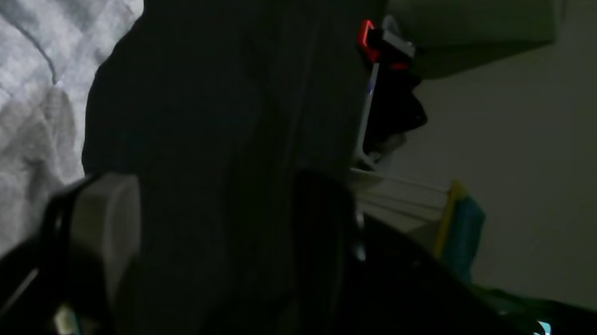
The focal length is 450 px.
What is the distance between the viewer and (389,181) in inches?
93.64

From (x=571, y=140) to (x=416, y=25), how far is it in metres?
0.815

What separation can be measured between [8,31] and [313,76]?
33.1 centimetres

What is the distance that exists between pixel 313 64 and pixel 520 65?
2065mm

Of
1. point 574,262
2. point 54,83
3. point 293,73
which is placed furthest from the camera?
point 574,262

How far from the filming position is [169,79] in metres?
0.285

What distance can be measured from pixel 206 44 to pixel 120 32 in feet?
0.293

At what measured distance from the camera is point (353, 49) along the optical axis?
54.6 cm

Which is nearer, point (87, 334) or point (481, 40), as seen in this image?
point (87, 334)

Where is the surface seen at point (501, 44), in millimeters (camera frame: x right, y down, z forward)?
(886, -540, 2321)

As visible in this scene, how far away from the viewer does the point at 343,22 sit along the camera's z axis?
513mm

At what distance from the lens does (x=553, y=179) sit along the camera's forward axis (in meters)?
2.130

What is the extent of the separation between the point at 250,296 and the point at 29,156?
26.9 centimetres

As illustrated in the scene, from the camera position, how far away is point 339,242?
0.087m

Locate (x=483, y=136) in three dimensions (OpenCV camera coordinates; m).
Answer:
(0.810, -0.128, 2.274)

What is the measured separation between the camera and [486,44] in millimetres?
2349

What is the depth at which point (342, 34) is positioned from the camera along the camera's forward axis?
51.3cm

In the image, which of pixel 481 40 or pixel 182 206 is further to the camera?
pixel 481 40

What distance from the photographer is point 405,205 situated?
232.8cm

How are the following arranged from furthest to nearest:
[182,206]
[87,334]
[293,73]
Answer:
[293,73] → [182,206] → [87,334]

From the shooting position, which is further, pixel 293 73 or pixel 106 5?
pixel 293 73

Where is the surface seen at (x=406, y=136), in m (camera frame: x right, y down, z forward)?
(0.513, -0.144, 2.418)

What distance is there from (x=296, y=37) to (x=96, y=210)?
379 mm
